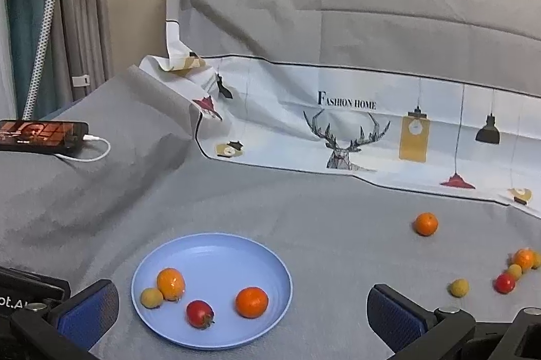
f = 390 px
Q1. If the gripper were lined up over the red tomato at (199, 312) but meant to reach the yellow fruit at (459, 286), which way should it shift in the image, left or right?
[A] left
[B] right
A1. B

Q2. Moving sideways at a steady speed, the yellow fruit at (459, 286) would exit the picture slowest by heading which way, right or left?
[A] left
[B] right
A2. A

